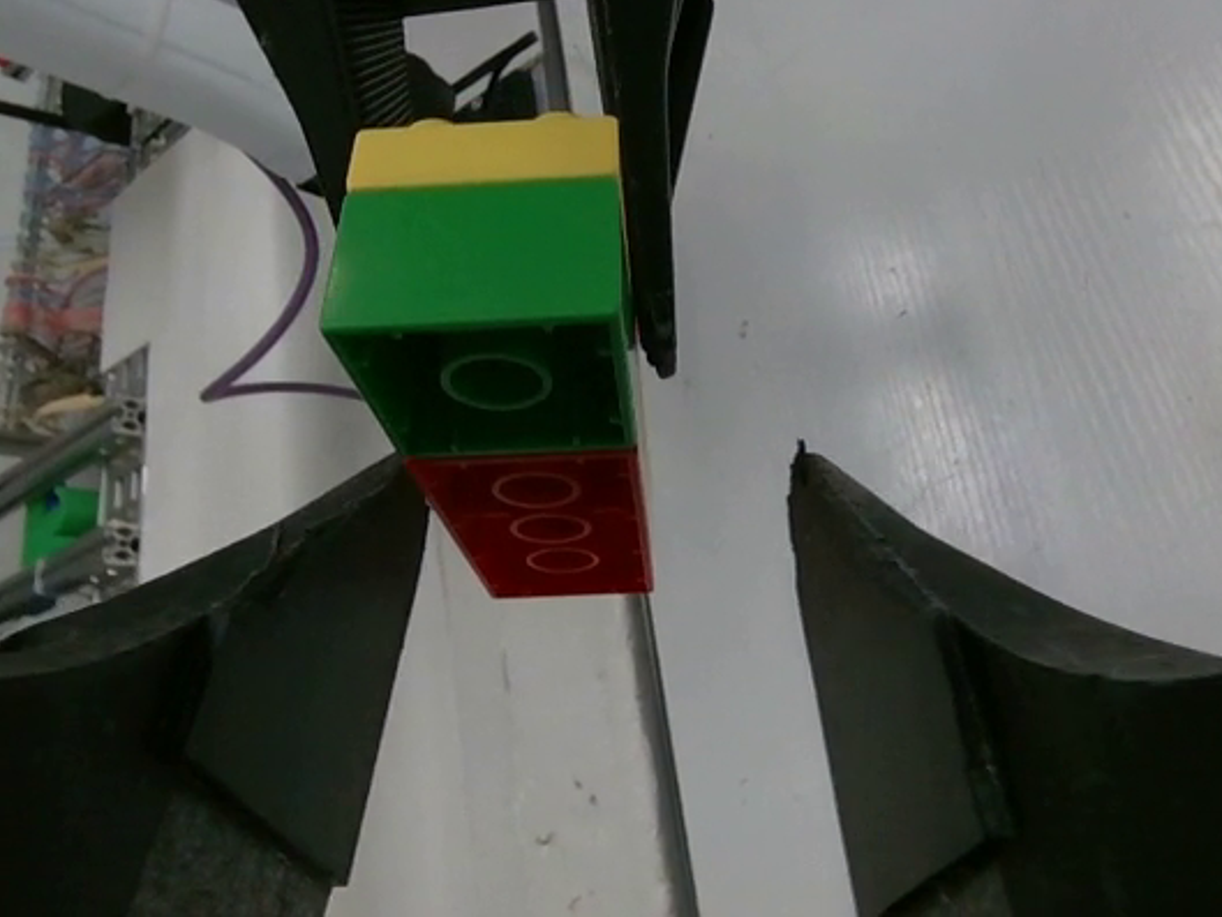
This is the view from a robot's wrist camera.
nearer to lens (the red two-stud plastic brick seen at 550,525 / the green brick seen at 477,299)	green brick
